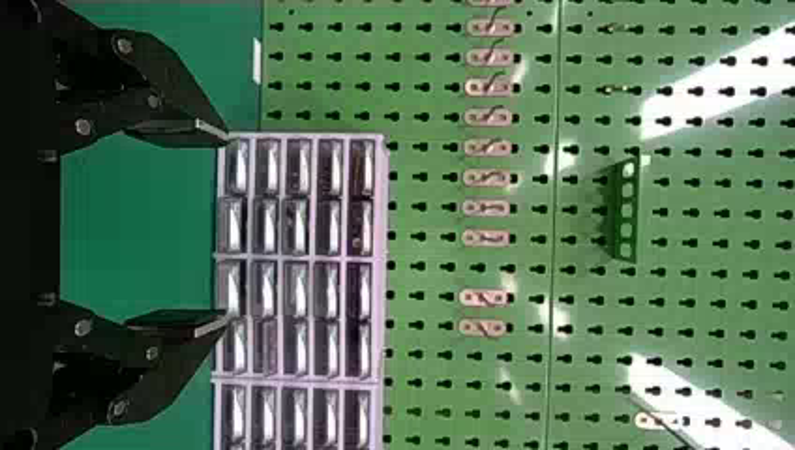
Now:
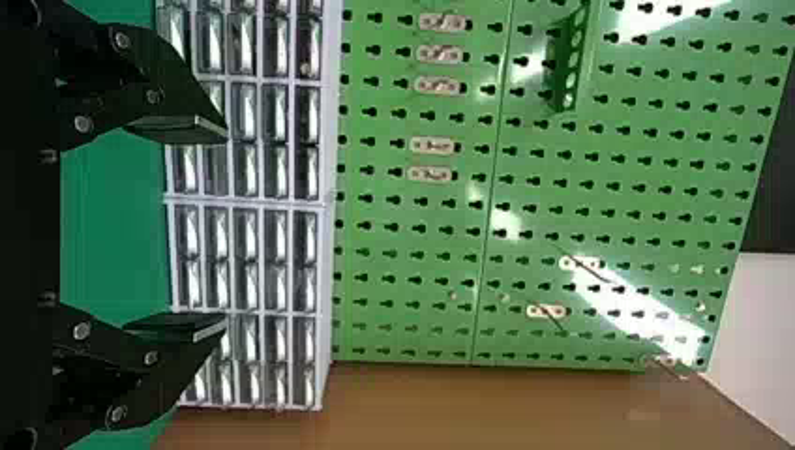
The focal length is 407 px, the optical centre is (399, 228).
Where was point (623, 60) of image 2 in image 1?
[678, 203]
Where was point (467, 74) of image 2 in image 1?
[516, 225]
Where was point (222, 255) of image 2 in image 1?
[268, 439]
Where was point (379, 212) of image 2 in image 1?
[430, 369]
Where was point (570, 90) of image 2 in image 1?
[628, 240]
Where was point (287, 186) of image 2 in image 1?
[338, 363]
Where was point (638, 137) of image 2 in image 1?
[706, 280]
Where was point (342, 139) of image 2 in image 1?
[389, 293]
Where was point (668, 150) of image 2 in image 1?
[743, 292]
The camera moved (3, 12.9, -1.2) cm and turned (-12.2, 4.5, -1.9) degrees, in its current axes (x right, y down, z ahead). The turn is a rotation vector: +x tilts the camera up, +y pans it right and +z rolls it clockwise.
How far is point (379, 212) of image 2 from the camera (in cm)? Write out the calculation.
Same point in image 1: (430, 369)
Lens distortion: small
Corrected for the turn = (430, 369) rotated by (12.2, -4.5, 1.9) degrees = (394, 277)
Parallax in y = 277 - 212 = 65 px
Pixels from centre = 277 - 228 = 49 px
Depth = (focal length × move down - pixels from centre × move ahead) / parallax = (407 × 12.9 - 49 × (-1.2)) / 65 = (5250.3 - (-58.8)) / 65 = 5309.1 / 65 = 81.7 cm
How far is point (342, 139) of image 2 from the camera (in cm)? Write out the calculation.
Same point in image 1: (389, 293)
Lens distortion: small
Corrected for the turn = (389, 293) rotated by (12.2, -4.5, 1.9) degrees = (356, 205)
Parallax in y = 205 - 139 = 66 px
Pixels from centre = 205 - 228 = -23 px
Depth = (focal length × move down - pixels from centre × move ahead) / parallax = (407 × 12.9 - (-23) × (-1.2)) / 66 = (5250.3 - 27.6) / 66 = 5222.7 / 66 = 79.1 cm
